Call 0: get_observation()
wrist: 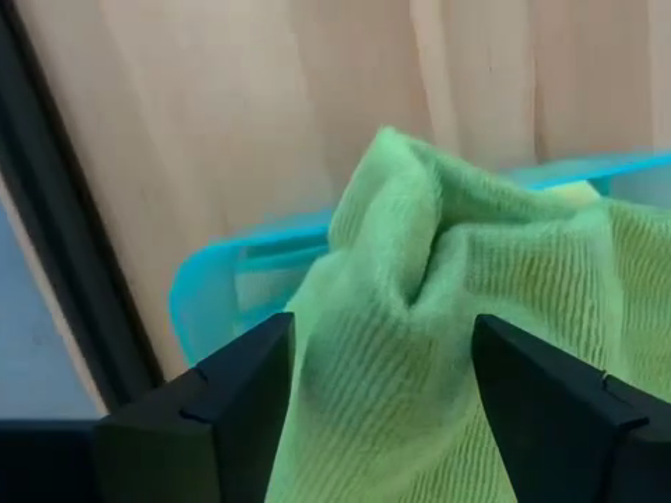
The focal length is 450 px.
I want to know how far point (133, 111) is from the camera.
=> That's 187 millimeters.
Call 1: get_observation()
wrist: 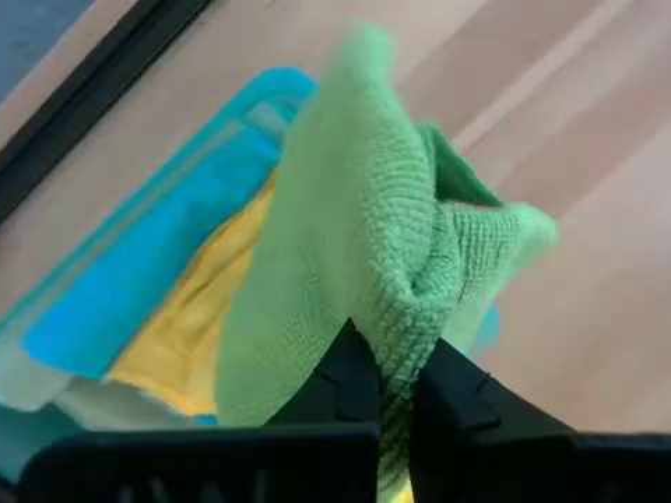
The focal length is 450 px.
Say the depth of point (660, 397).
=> Its depth is about 381 millimeters.
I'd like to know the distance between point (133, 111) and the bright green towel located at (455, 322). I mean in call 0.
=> I get 157 millimeters.
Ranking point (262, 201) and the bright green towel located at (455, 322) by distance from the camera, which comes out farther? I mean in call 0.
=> Looks like point (262, 201).
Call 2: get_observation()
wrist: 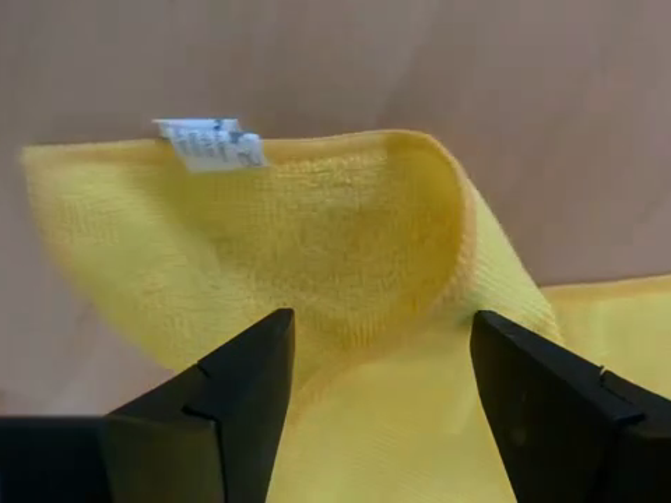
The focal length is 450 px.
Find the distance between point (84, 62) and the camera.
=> It's about 107 millimeters away.
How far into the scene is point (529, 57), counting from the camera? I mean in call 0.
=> Roughly 185 millimeters.
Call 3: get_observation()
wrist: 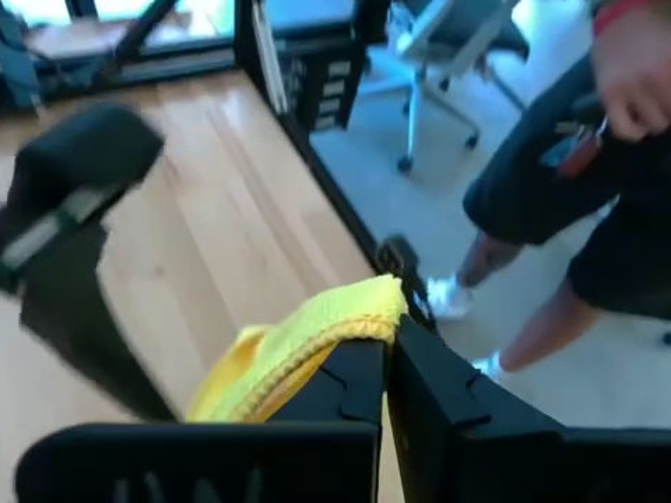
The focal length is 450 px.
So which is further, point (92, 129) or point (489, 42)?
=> Point (489, 42), I'd say.
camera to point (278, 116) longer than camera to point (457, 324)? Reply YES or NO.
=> NO
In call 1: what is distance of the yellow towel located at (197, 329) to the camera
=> The camera is 228 millimeters from the yellow towel located at (197, 329).
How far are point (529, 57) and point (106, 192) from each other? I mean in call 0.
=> Best guess: 186 millimeters.
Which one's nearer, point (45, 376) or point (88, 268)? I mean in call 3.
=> It's point (88, 268).
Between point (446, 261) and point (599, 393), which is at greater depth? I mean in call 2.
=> point (446, 261)
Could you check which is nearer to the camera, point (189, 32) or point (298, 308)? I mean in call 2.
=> That would be point (189, 32).
